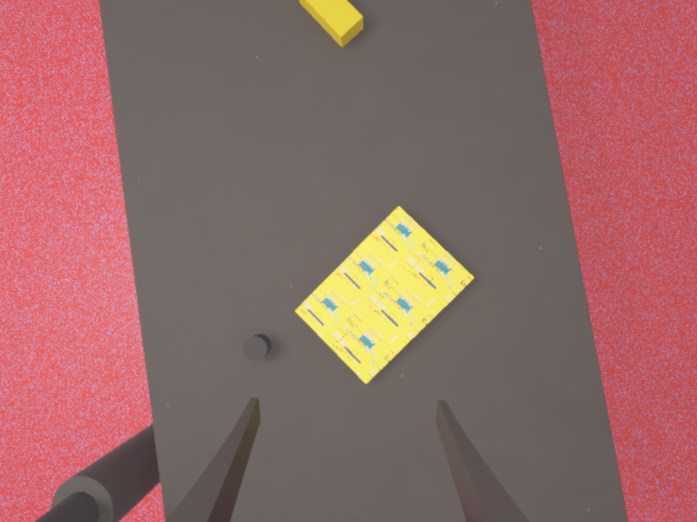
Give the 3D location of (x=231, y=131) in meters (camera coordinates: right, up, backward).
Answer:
(-0.161, 0.176, -0.469)

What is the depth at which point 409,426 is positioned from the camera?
17.08 inches

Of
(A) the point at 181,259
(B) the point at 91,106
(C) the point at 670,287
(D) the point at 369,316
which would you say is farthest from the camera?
(B) the point at 91,106

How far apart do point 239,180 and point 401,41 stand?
0.278 meters

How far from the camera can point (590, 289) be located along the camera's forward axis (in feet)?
3.449

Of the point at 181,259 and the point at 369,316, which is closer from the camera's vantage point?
the point at 369,316

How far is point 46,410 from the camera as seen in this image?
112.8 centimetres

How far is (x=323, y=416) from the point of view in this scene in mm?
440

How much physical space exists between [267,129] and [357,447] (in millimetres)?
433

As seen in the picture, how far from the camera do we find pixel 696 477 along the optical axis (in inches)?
39.63

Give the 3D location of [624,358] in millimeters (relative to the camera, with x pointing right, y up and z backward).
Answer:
(798, -285, -1035)

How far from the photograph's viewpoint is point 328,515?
0.433 metres

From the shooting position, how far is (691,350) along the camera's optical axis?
102.7 cm

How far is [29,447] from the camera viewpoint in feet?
3.690

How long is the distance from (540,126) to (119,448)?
0.752 meters

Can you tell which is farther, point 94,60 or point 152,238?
point 94,60

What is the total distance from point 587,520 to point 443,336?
26.9cm
